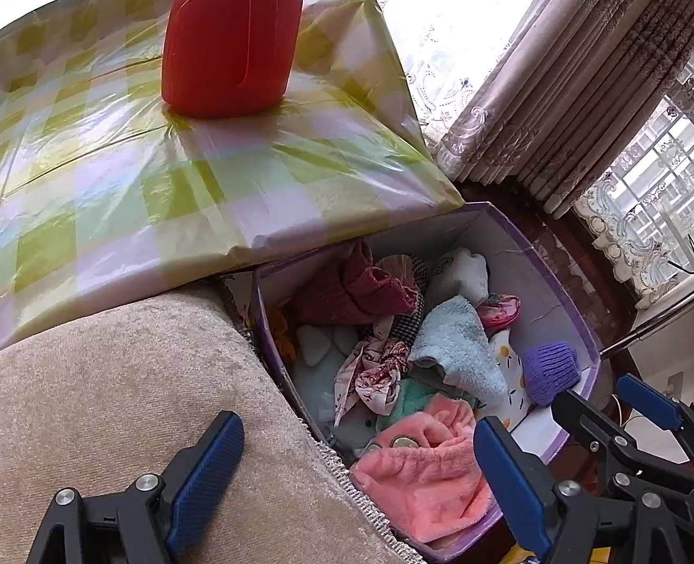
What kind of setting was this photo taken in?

It looks like a room in a home, with curtains hanging by bright windows.

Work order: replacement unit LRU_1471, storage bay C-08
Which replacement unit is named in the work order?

The work order names replacement unit LRU_1471.

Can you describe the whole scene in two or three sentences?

An open box with purple edges holds a jumble of small cloth items in pink, light blue, purple and other colours. Beside it are a beige padded surface and a table with a shiny checked cover, on which a red plastic container stands. Curtains hang by bright windows in the background, and black and blue gripper parts show at the bottom.

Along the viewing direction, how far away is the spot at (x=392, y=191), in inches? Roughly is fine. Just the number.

11

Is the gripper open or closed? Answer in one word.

Open

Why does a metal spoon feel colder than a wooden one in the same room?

Metal conducts heat away from your hand faster than wood does, so it feels colder.

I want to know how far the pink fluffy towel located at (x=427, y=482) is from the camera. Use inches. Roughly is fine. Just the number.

8

